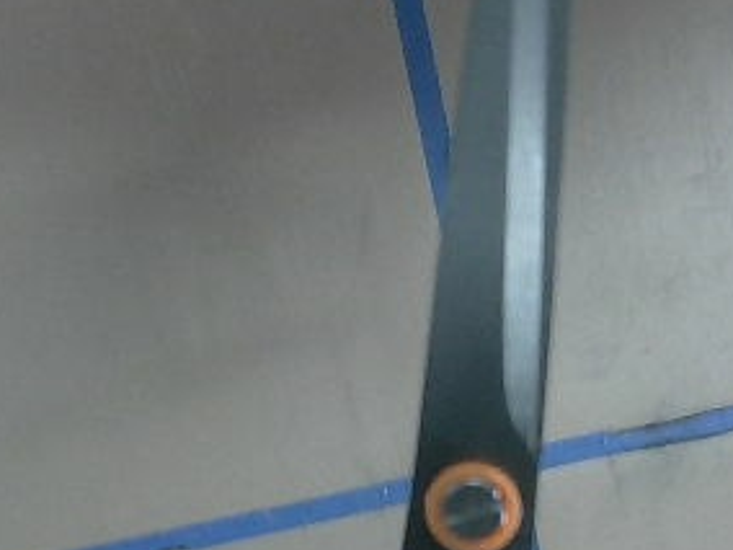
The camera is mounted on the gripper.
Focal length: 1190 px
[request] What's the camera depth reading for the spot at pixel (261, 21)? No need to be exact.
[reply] 40cm, roughly.
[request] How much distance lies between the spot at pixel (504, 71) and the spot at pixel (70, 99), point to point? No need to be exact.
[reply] Estimated: 30cm.
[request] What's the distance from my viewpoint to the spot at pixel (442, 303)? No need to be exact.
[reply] I'd say 13cm.
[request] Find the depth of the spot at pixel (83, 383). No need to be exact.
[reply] About 42cm.
